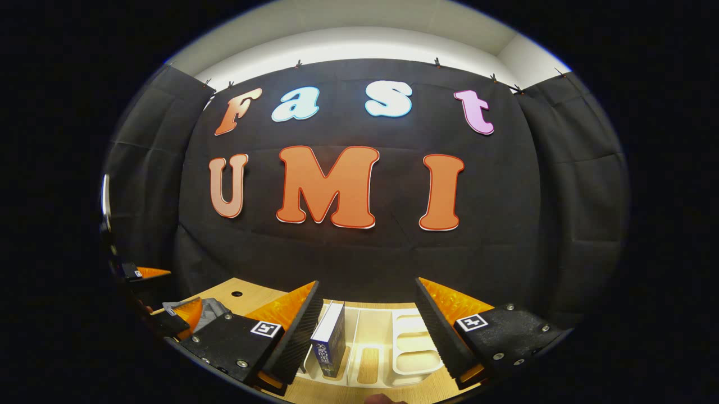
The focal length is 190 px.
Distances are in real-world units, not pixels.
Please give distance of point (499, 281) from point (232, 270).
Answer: Approx. 47.3 inches
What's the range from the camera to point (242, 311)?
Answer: Approx. 19.4 inches
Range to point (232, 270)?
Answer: Approx. 26.8 inches
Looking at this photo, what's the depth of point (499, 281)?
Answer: Approx. 23.0 inches
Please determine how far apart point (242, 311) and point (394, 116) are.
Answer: Approx. 37.4 inches
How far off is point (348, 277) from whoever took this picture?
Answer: Approx. 24.7 inches
